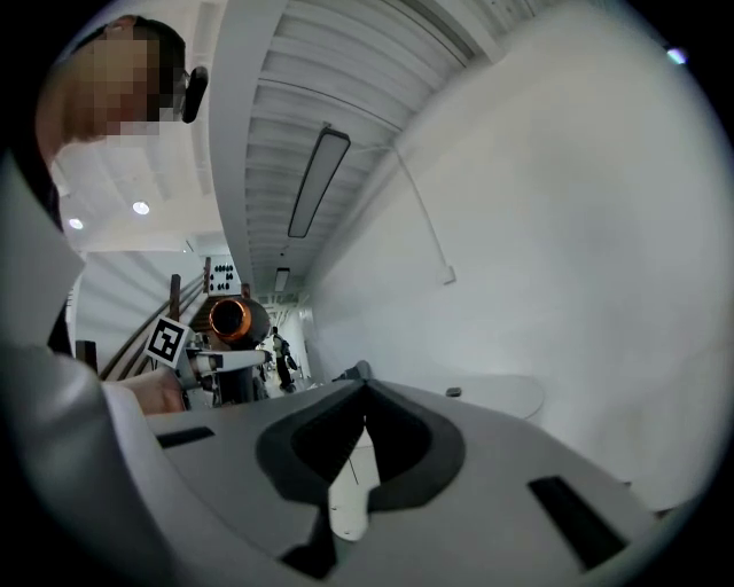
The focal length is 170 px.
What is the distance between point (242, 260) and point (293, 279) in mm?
1616

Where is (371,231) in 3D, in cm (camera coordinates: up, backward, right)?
(57.0, -155.6, 1.8)

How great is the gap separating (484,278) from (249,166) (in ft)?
6.225

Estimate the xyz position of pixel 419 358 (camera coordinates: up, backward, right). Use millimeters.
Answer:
(-468, -1156, 354)

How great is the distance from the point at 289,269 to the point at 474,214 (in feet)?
8.332

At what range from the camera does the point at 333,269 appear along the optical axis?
7.691 ft

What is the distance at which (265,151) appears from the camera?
3.385 ft

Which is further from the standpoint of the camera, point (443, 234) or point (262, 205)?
point (262, 205)

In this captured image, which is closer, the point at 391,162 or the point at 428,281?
the point at 428,281

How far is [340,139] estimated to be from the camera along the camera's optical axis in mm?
828

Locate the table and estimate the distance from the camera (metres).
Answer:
(505, 396), 0.662 metres

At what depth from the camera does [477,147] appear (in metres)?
0.678

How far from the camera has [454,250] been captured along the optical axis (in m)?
0.898

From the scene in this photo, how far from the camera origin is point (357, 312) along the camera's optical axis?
73.10 inches

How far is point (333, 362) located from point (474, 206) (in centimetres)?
265.1

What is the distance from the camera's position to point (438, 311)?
3.331 ft

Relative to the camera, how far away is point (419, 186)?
3.447 feet

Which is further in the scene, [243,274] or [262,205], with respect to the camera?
[243,274]
